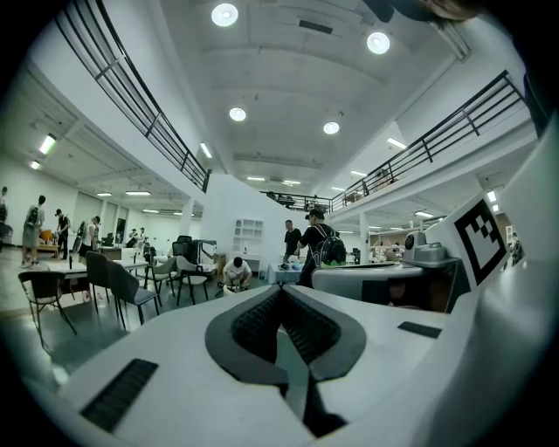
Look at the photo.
Input: Please report the distance between the lens and the spot at (329, 209). Measure in feet.
Output: 23.8
Input: So how far away from us is the spot at (335, 166) in this picture (feet)?
Output: 23.3
Input: I'd like the distance from the camera to the spot at (182, 123). Measure in feet.
Output: 9.8
Input: If you measured from the camera, would the spot at (251, 166) or the spot at (217, 260) be closer?
Output: spot at (217, 260)
Input: In this picture, how far from the camera is the spot at (190, 253) (feet)?
Output: 8.9
